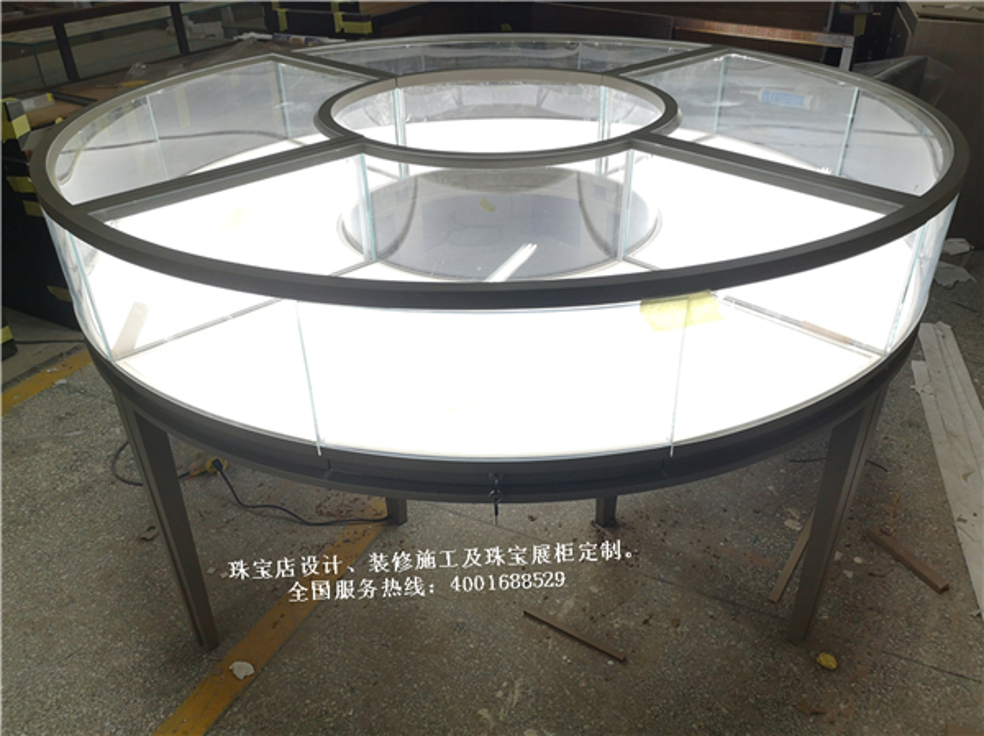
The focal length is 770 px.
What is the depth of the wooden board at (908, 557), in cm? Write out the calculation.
Opposite edges: (870, 529), (947, 591)
Real size: about 24.6 cm
Size in pixels = sqrt((947 - 870)^2 + (591 - 529)^2) = 99 px
Distance = focal length * real size / size in pixels = 770 * 24.6 / 99 = 191.3 cm
